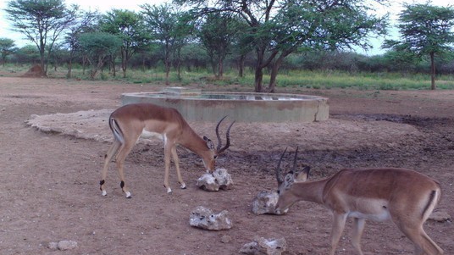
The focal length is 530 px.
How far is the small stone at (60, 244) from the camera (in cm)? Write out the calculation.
Opposite edges: (47, 246), (77, 244)
Physical span: about 29.7 cm
Span in the image = sqrt((77 - 47)^2 + (246 - 244)^2) = 30 px
Distance from the camera = focal length * physical span / span in the image = 530 * 29.7 / 30 = 524.7 cm
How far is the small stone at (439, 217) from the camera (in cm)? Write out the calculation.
Opposite edges: (430, 215), (450, 218)
Physical span: about 24.6 cm
Span in the image = sqrt((450 - 430)^2 + (218 - 215)^2) = 20 px
Distance from the camera = focal length * physical span / span in the image = 530 * 24.6 / 20 = 651.9 cm
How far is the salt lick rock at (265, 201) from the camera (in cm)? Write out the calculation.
Opposite edges: (252, 202), (277, 202)
Physical span: about 30.9 cm
Span in the image = 277 - 252 = 25 px
Distance from the camera = focal length * physical span / span in the image = 530 * 30.9 / 25 = 655.1 cm
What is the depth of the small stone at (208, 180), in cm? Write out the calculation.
Opposite edges: (196, 184), (218, 184)
Physical span: about 31.9 cm
Span in the image = 218 - 196 = 22 px
Distance from the camera = focal length * physical span / span in the image = 530 * 31.9 / 22 = 768.5 cm
